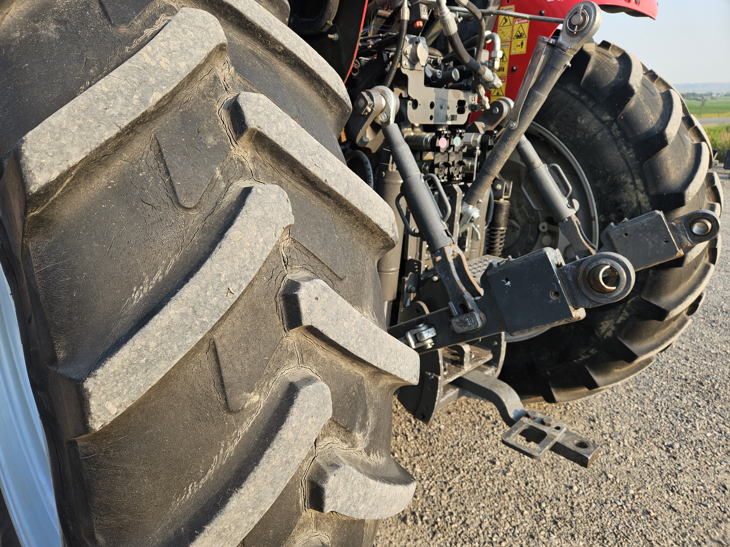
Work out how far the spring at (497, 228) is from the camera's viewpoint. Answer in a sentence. From the viewpoint of this photo, the spring at (497, 228) is 2.82 m away.
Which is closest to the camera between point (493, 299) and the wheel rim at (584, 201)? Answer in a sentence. In this photo, of point (493, 299) and the wheel rim at (584, 201), the one closer to the camera is point (493, 299).
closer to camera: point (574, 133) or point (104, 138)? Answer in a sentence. Between point (574, 133) and point (104, 138), the lens is nearest to point (104, 138).
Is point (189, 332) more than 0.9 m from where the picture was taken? yes
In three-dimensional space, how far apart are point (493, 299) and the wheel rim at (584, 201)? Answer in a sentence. Taking depth into account, point (493, 299) and the wheel rim at (584, 201) are 0.95 m apart.
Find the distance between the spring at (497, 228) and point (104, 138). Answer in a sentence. In the real scene, the spring at (497, 228) and point (104, 138) are separated by 1.88 m, point to point.
